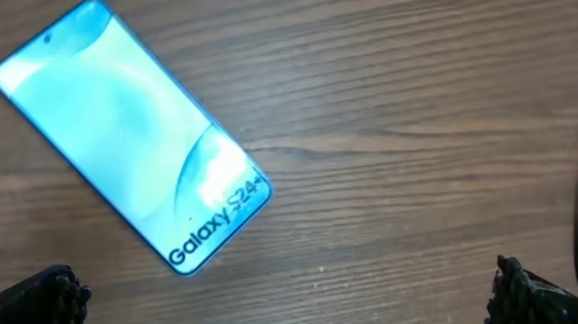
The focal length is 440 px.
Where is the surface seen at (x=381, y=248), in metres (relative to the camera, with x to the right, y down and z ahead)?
(0.061, 0.056, 0.290)

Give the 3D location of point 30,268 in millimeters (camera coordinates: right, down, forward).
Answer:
(-141, 58, 241)

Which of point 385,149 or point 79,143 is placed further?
point 385,149

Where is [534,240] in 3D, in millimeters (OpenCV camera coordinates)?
(179, 57, 319)

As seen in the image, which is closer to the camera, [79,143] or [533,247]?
[79,143]

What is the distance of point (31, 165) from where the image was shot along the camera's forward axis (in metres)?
0.242

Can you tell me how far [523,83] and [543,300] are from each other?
0.945 ft

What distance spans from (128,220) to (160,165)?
35 mm

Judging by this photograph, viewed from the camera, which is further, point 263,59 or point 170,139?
point 263,59

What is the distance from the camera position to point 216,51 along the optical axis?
268mm

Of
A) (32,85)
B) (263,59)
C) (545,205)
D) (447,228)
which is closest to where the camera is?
(32,85)

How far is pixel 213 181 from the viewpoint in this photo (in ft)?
0.841

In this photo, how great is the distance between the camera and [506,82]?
0.318 m

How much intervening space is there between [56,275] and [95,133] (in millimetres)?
168

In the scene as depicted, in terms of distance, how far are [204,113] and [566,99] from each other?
27.5 centimetres

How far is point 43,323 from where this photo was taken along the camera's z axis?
8.6 centimetres

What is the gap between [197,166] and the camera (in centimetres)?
25.5

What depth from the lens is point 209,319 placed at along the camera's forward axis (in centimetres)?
26.3

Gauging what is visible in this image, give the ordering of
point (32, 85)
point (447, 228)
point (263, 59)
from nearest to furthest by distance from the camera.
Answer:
point (32, 85) < point (263, 59) < point (447, 228)

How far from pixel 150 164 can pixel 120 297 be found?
0.255 feet

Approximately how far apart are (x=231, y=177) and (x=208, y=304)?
0.251ft

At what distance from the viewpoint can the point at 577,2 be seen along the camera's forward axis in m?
0.337

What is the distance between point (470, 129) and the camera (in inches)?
12.17
